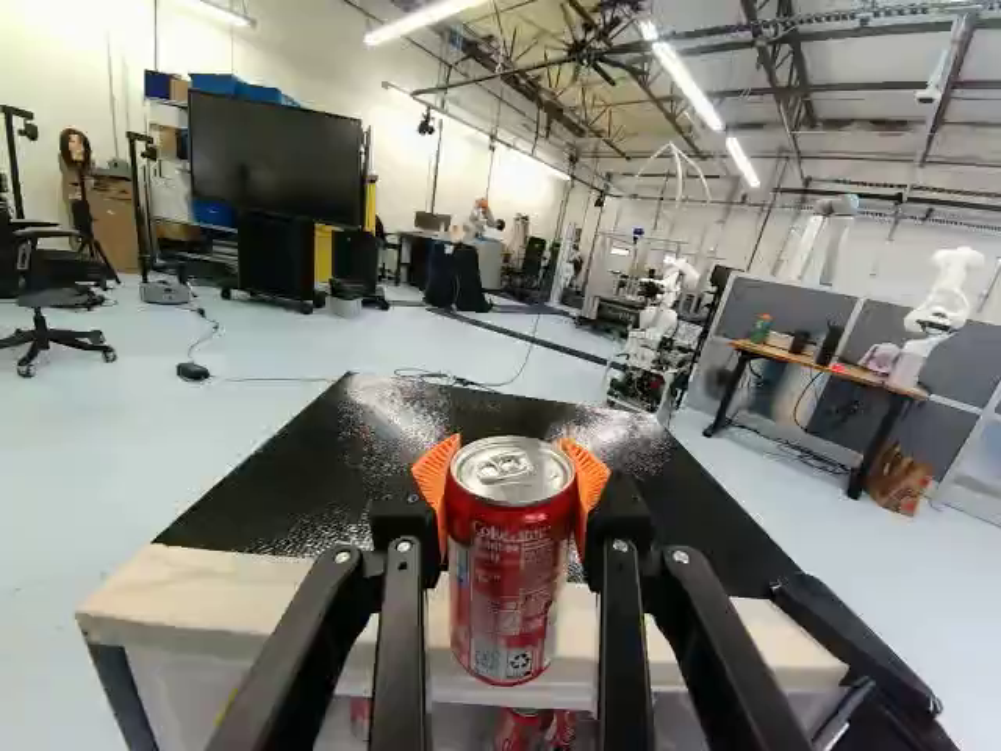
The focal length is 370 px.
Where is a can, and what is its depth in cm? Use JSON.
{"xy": [512, 571], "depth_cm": 16.1}
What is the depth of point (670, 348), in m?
2.870
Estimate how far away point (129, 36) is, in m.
3.786
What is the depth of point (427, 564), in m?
0.125
